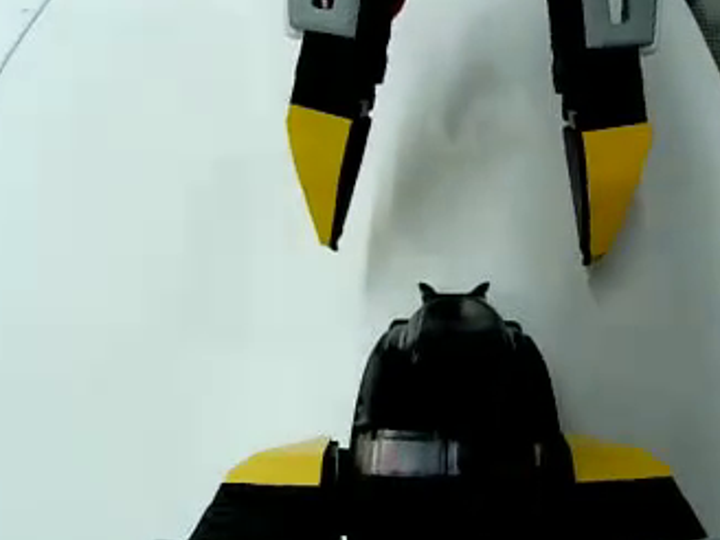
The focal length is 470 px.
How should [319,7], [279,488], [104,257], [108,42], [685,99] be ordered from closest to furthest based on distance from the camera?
[279,488]
[319,7]
[685,99]
[104,257]
[108,42]

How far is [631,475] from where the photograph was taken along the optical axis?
3.02 inches

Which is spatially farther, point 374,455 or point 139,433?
point 139,433

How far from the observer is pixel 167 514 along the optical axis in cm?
17.5

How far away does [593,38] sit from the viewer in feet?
0.331

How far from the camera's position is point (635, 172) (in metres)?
0.120

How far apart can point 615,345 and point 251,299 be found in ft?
0.493

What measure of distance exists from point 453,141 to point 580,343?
0.346ft

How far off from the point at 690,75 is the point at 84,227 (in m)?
0.353

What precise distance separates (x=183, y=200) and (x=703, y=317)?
24.7cm

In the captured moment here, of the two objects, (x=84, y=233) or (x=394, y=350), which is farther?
(x=84, y=233)

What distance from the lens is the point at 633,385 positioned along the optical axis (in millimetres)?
150

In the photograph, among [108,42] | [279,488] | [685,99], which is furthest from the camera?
[108,42]

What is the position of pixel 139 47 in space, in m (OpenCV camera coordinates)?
(-0.175, -0.154, 0.292)

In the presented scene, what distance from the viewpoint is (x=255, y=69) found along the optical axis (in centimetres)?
24.9

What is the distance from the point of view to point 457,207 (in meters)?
0.191

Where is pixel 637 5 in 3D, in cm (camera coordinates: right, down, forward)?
(7.1, -7.0, 9.2)

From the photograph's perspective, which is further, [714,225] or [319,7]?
[714,225]

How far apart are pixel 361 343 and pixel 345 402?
0.024m

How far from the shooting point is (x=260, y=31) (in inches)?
10.32

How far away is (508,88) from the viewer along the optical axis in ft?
0.676

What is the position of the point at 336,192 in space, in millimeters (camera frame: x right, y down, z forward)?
(-8, -25, 150)

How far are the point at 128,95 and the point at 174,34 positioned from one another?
0.186 feet
